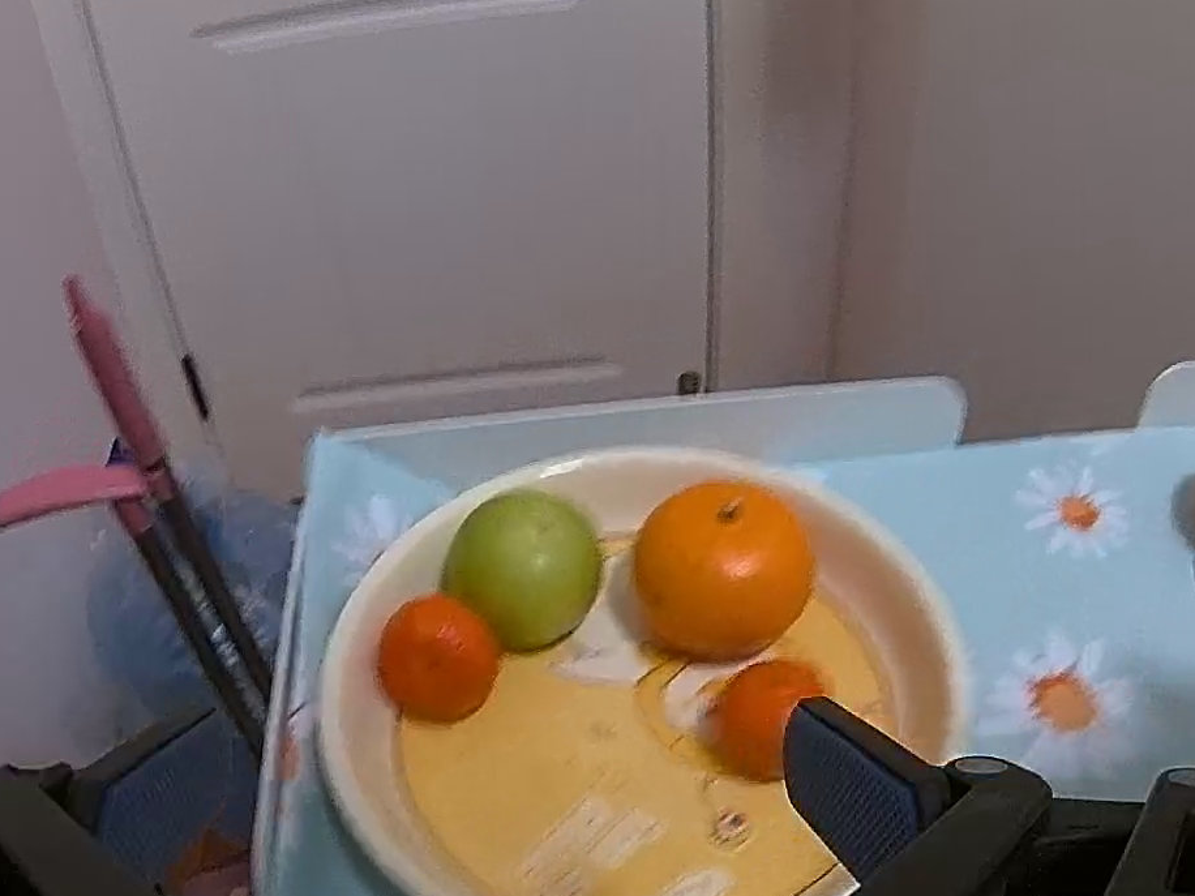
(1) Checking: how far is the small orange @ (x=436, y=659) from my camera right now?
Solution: Around 305mm.
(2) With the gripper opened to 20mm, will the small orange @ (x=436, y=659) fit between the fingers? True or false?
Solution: False.
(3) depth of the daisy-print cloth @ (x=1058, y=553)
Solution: Around 355mm.
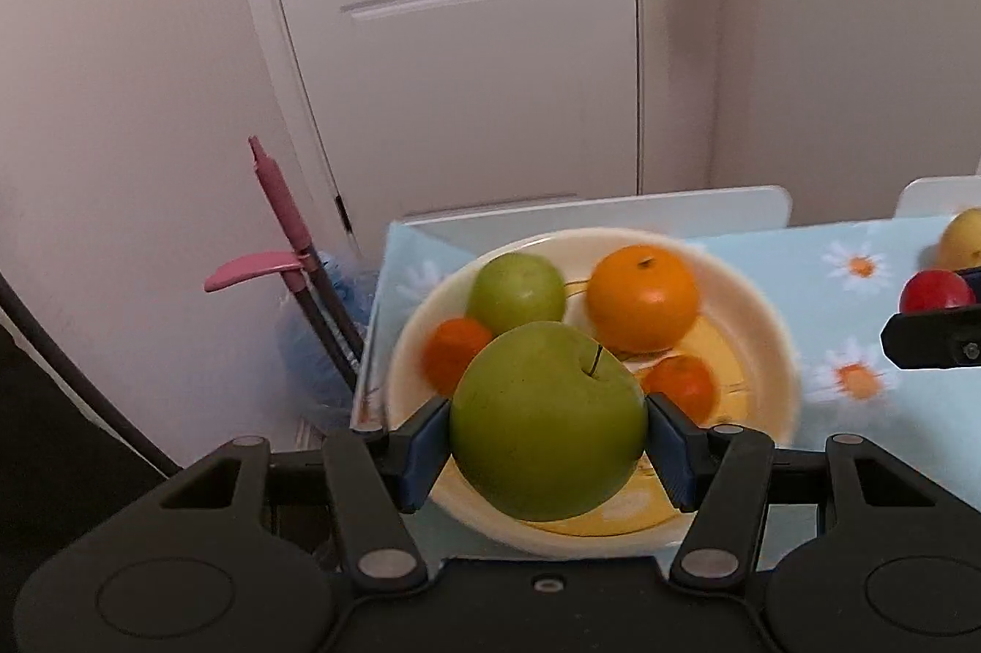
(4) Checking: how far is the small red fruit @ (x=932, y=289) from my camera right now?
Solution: Around 147mm.
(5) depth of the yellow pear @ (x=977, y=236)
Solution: Around 281mm.
